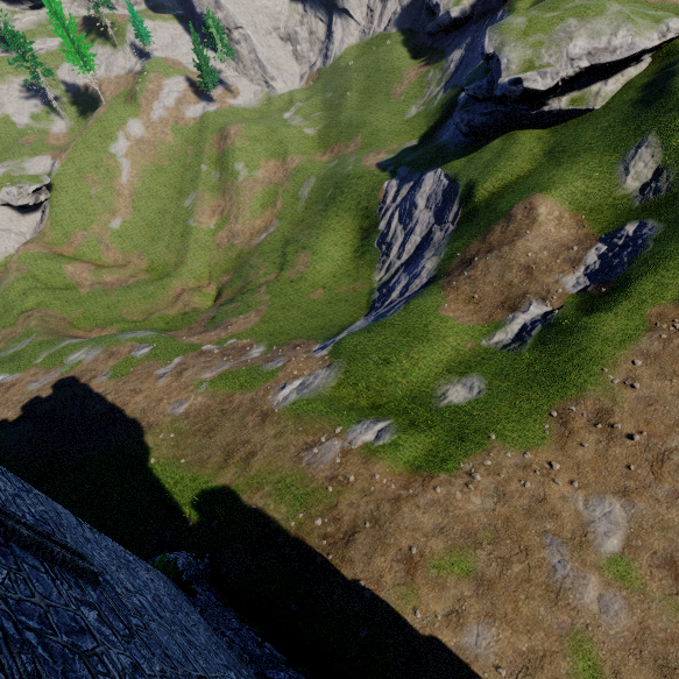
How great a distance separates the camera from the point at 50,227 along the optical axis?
5468 cm

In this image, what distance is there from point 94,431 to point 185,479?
964cm

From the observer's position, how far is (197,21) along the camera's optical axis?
225ft

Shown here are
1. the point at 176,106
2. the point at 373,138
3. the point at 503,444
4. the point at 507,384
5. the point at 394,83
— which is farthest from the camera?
the point at 176,106

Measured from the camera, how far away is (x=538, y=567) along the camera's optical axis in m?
12.7

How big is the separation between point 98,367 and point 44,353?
8479 millimetres

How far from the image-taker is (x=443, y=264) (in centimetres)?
2919

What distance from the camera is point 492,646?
450 inches

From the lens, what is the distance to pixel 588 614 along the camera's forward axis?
38.0 feet

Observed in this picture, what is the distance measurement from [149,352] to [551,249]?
104ft

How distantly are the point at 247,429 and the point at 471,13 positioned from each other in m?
61.9

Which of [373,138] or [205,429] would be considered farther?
[373,138]

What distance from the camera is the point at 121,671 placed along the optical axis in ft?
14.4

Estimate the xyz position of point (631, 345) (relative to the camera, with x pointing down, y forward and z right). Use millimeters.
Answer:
(279, 16721, 13058)

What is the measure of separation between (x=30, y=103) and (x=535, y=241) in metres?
87.6

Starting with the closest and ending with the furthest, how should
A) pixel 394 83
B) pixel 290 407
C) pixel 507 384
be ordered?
pixel 507 384, pixel 290 407, pixel 394 83

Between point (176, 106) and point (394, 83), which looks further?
point (176, 106)

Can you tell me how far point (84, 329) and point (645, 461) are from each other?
4985 centimetres

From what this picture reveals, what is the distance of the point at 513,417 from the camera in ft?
56.2

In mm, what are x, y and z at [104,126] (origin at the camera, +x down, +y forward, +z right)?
(-34336, 60272, -37998)

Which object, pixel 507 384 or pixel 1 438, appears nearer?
pixel 507 384

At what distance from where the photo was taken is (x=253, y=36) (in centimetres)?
6609

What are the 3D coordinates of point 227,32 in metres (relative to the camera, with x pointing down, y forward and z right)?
(-54.43, 66.45, -19.85)
